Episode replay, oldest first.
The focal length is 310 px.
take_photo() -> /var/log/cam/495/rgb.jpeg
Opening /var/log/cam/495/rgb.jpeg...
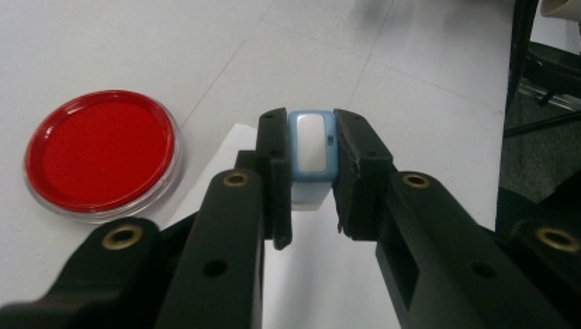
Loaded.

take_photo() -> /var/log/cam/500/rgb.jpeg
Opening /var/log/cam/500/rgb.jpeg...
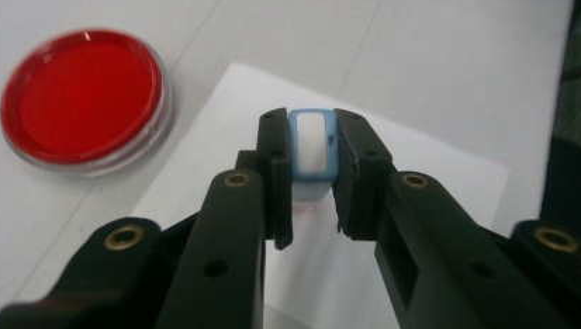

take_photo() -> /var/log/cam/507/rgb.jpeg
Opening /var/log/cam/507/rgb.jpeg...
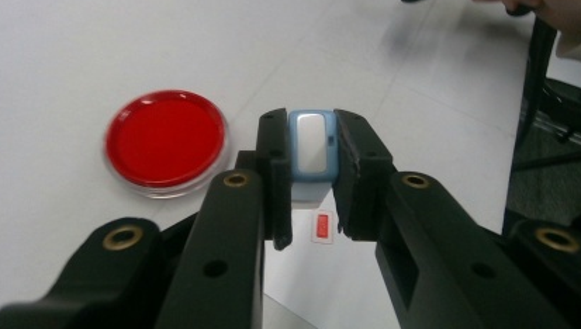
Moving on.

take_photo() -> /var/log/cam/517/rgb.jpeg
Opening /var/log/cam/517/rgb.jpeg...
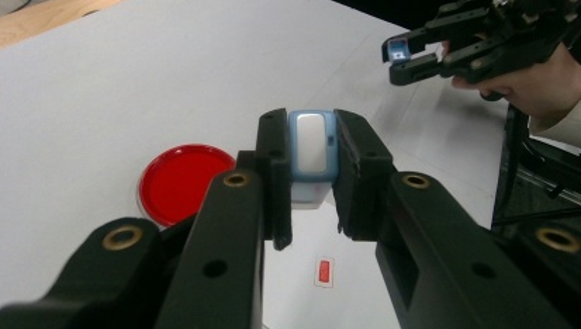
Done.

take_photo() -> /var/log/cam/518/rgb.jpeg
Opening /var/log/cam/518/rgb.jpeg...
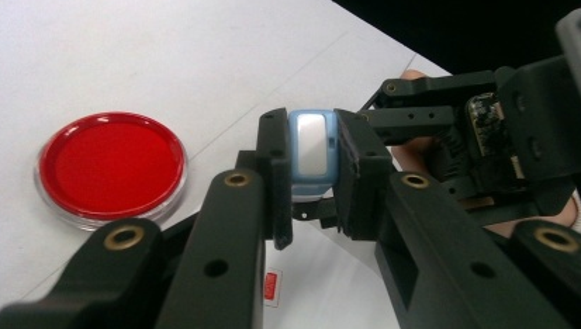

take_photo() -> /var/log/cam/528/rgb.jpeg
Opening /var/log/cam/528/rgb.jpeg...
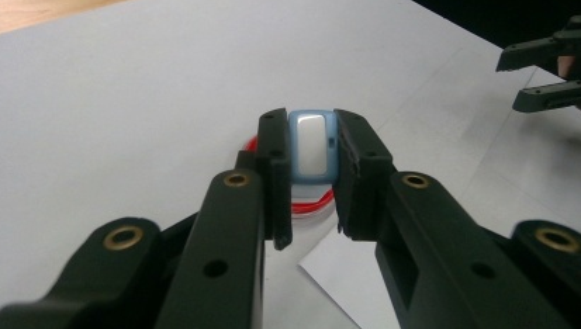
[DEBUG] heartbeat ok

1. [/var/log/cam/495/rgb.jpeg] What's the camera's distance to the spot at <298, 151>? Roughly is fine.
Measured from the camera, the spot at <298, 151> is 0.10 meters away.
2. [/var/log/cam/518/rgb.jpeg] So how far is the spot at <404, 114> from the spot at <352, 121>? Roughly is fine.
The distance separating the spot at <404, 114> and the spot at <352, 121> is roughly 0.06 meters.
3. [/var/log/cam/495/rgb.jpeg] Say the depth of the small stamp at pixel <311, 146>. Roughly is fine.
In camera coordinates, the small stamp at pixel <311, 146> has a depth of 0.10 meters.
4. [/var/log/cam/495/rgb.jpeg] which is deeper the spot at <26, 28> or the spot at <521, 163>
Of the spot at <26, 28> and the spot at <521, 163>, the one farther from the camera is the spot at <521, 163>.
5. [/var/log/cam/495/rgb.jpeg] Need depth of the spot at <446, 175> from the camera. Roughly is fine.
The camera sees the spot at <446, 175> at a depth of 0.20 meters.
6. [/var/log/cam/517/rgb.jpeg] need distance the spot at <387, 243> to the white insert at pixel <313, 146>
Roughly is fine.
The estimated distance from the white insert at pixel <313, 146> to the spot at <387, 243> is 0.04 meters.
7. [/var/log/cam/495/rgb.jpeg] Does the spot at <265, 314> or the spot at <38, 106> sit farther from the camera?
In terms of distance to the camera, between the spot at <265, 314> and the spot at <38, 106> the larger belongs to the spot at <38, 106>.
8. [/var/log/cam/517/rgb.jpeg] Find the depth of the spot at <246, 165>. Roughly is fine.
From where the picture was taken, the spot at <246, 165> is about 0.09 meters away.
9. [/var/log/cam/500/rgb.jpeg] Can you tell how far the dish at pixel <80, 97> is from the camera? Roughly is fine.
The dish at pixel <80, 97> sits 0.15 meters from the camera.
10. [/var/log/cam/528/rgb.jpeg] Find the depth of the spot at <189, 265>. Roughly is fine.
Seen from the camera, the spot at <189, 265> lies at a depth of 0.05 meters.
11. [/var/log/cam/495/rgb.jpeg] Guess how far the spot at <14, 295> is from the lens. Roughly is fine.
The distance from the camera to the spot at <14, 295> is 0.14 meters.
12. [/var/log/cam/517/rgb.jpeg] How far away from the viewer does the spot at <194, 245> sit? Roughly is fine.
The estimated depth of the spot at <194, 245> from the camera is 0.06 meters.
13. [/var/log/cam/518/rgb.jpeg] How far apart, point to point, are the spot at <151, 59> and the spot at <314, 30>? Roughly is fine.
Going straight from the spot at <151, 59> to the spot at <314, 30> covers 0.21 meters.
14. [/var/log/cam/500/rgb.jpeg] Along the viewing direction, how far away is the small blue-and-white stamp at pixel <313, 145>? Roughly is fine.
The small blue-and-white stamp at pixel <313, 145> lies at roughly 0.10 meters from the camera.
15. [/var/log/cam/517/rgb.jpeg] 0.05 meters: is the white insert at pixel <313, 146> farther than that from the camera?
Yes
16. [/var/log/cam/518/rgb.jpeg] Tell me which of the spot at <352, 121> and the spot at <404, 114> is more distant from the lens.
Looking at the spot at <352, 121> and the spot at <404, 114>, the one further back is the spot at <404, 114>.
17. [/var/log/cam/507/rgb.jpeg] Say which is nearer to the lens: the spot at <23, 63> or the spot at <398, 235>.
Of the spot at <398, 235> and the spot at <23, 63>, the one nearer the lens is the spot at <398, 235>.
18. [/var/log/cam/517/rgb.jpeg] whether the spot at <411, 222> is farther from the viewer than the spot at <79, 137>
No
